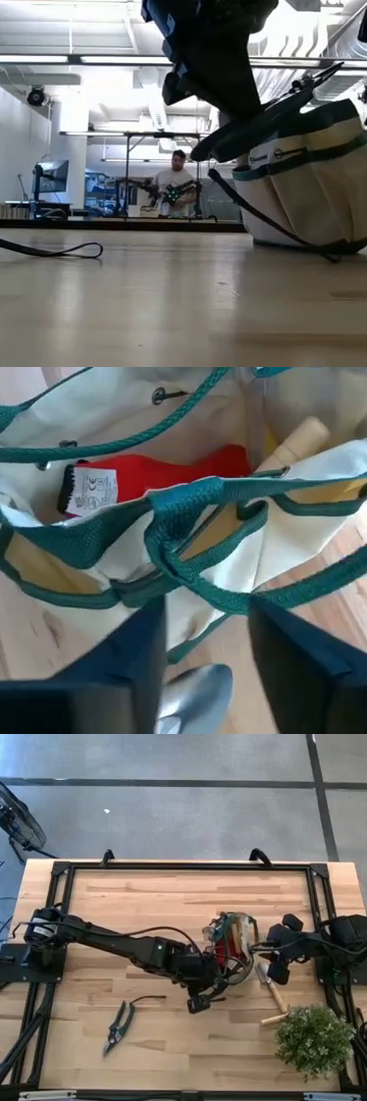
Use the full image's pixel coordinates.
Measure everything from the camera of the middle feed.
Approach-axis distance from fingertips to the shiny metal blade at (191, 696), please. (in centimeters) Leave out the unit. 8.3
